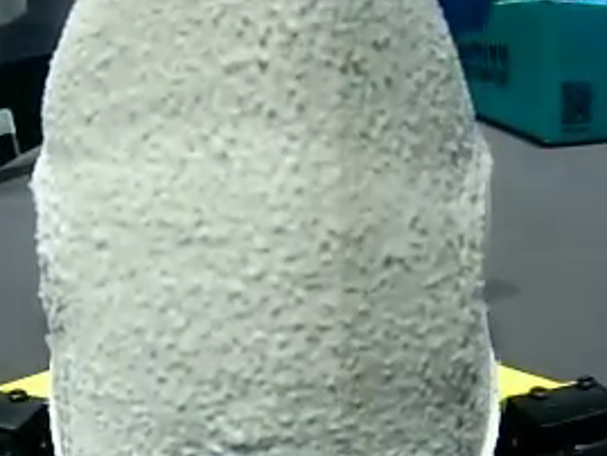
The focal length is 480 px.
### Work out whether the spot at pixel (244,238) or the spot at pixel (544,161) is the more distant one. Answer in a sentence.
The spot at pixel (544,161) is more distant.

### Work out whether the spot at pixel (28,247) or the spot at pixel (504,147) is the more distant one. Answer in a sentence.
The spot at pixel (504,147) is more distant.

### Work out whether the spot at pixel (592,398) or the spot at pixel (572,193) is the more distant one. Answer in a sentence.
The spot at pixel (572,193) is more distant.

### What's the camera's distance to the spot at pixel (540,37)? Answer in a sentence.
The camera is 38.3 centimetres from the spot at pixel (540,37).

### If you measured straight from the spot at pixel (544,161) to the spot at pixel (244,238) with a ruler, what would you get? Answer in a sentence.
I get 39.5 centimetres.

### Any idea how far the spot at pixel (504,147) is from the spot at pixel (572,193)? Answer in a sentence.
I get 13.1 centimetres.

